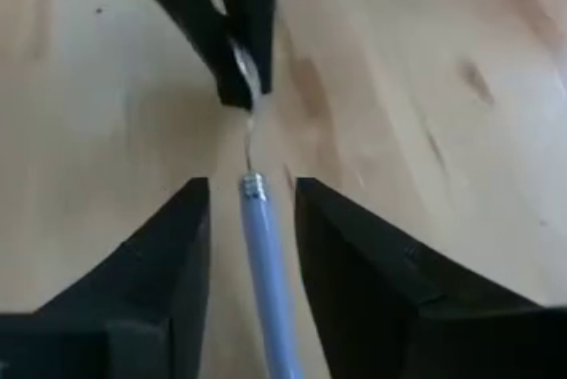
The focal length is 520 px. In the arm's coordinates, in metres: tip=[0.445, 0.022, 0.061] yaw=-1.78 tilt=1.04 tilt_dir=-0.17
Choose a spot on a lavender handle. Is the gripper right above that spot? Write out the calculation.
Lavender handle: at (264, 264)
Where the gripper would land: (260, 292)
Gap right in the picture ≈ 0.001 m
Gap up in the picture ≈ 0.007 m
Picture right, in the arm's axes = (cos(yaw), sin(yaw)) = (cos(-1.78), sin(-1.78)) = (-0.208, -0.978)
Picture up, in the arm's axes = (-sin(yaw), cos(yaw)) = (0.978, -0.208)
Move = gap right · picture right + gap up · picture up = 0.001 · (-0.208, -0.978) + 0.007 · (0.978, -0.208) = (0.007, -0.002) m
Target = tip + move = (0.445, 0.022) + (0.007, -0.002) = (0.452, 0.020) m
Distance to move = √(0.007² + (-0.002)²) = 0.007 m
Lined up (within 0.02 m)? 0.007 < 0.02, so yes
